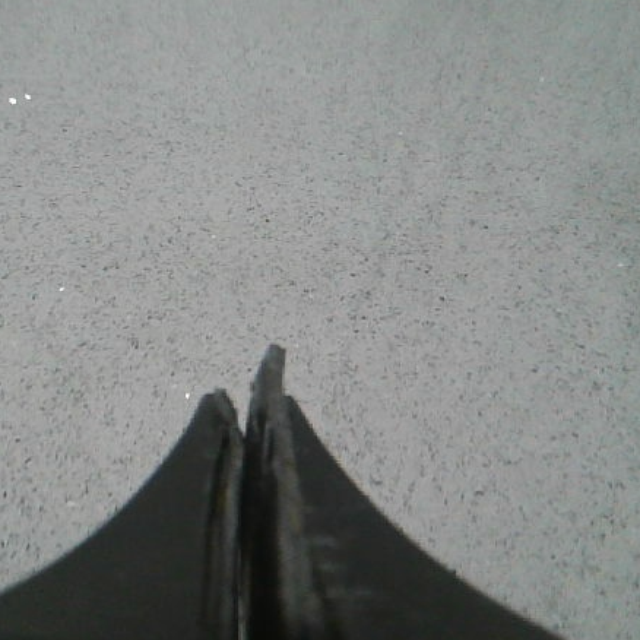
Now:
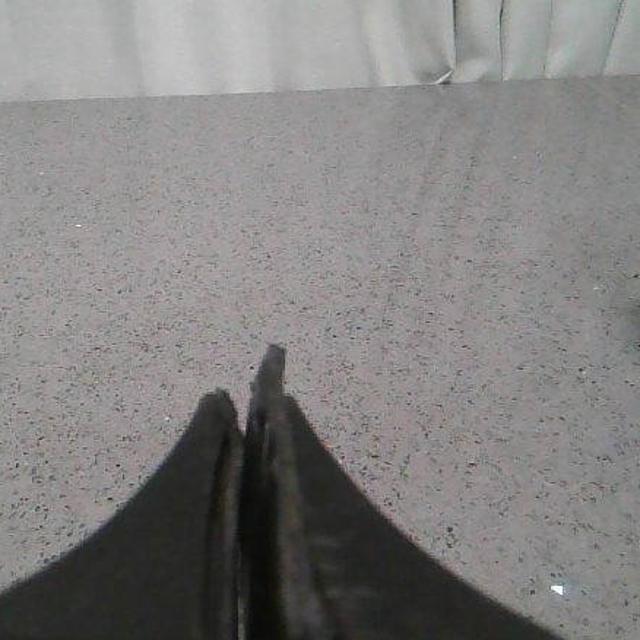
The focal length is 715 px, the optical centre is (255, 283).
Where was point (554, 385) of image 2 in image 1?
[569, 392]
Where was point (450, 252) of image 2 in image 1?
[465, 213]
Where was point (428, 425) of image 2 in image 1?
[435, 444]
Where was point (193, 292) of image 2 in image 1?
[186, 269]
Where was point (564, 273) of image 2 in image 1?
[588, 243]
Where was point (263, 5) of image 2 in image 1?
out of view
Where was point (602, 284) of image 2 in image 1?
[628, 258]
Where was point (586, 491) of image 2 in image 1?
[595, 526]
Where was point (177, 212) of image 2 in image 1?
[166, 157]
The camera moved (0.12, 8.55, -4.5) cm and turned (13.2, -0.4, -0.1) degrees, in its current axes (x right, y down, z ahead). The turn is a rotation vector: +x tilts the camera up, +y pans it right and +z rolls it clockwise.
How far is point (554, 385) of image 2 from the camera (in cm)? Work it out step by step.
Match in image 1: (569, 392)
Lens distortion: small
Corrected for the turn = (569, 392) rotated by (-13.2, 0.4, 0.1) degrees = (595, 571)
Shift in y = 571 − 385 = 186 px
Pixels from centre = 571 − 283 = 288 px
Depth = (focal length × move down − pixels from centre × move ahead) / shift = (715 × 8.55 − 288 × (-4.5)) / 186 = (6113.25 − (-1296)) / 186 = 7409.25 / 186 = 39.8 cm
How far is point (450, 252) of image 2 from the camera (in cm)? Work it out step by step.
Match in image 1: (465, 213)
Lens distortion: small
Corrected for the turn = (465, 213) rotated by (-13.2, 0.4, 0.1) degrees = (471, 379)
Shift in y = 379 − 252 = 127 px
Pixels from centre = 379 − 283 = 96 px
Depth = (focal length × move down − pixels from centre × move ahead) / shift = (715 × 8.55 − 96 × (-4.5)) / 127 = (6113.25 − (-432)) / 127 = 6545.25 / 127 = 51.5 cm
